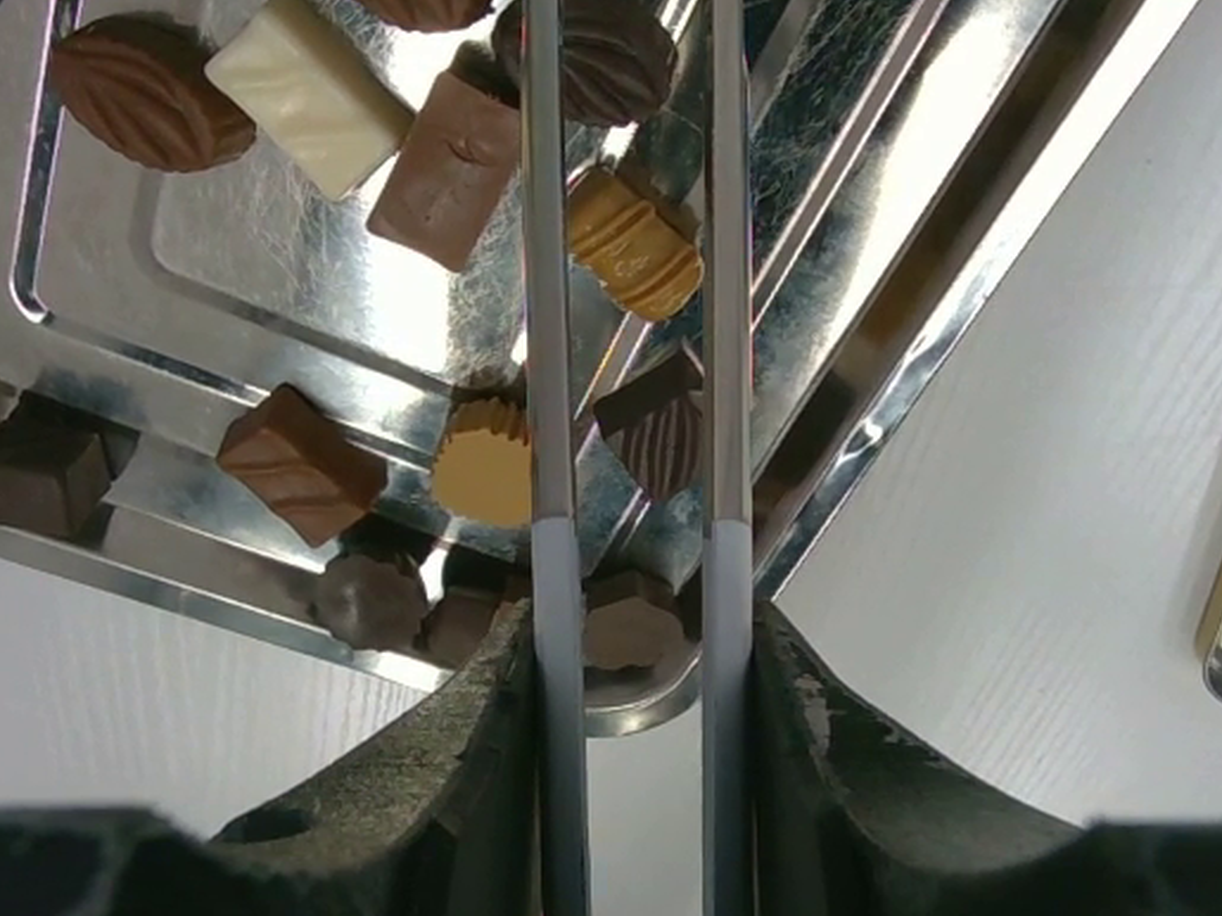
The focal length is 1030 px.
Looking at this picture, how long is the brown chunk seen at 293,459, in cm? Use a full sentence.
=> Judging from the image, the brown chunk seen at 293,459 is about 3.5 centimeters long.
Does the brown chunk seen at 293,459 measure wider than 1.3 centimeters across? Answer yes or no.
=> Yes.
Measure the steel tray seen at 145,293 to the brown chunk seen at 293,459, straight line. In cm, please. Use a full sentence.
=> Between the steel tray seen at 145,293 and the brown chunk seen at 293,459, the distance is 4.8 centimeters.
